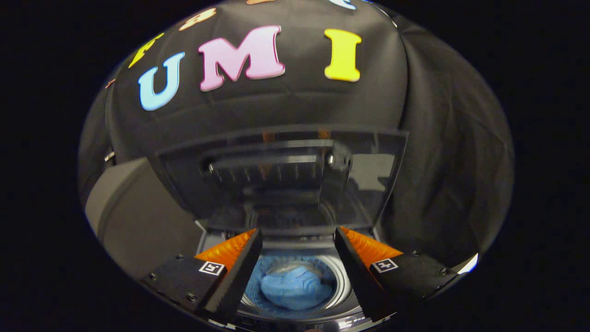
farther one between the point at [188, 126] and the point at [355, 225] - The point at [188, 126]
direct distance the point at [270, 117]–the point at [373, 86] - 49.1 centimetres
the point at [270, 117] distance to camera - 57.8 centimetres
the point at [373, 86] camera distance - 50.5 centimetres
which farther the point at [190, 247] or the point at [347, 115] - The point at [347, 115]
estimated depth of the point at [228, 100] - 50.6 centimetres
